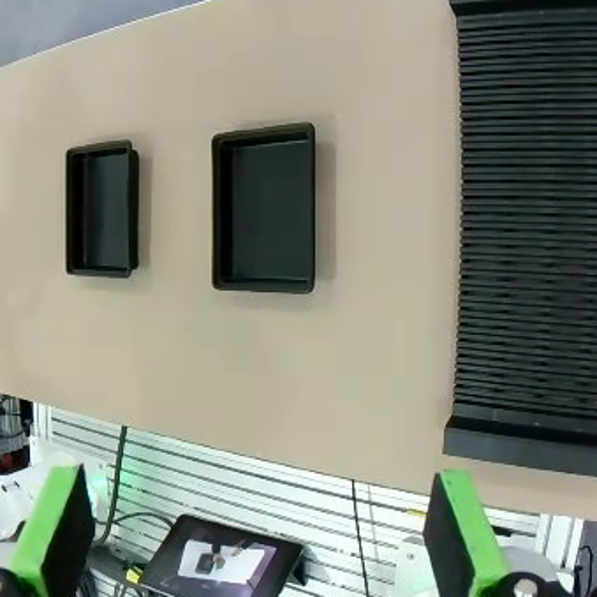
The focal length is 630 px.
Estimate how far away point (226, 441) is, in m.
0.815
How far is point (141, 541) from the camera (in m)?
1.115
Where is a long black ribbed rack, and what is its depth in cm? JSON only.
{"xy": [550, 132], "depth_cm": 54.0}
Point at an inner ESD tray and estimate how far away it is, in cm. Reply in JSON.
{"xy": [263, 168], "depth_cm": 74.5}
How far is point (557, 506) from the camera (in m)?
0.578
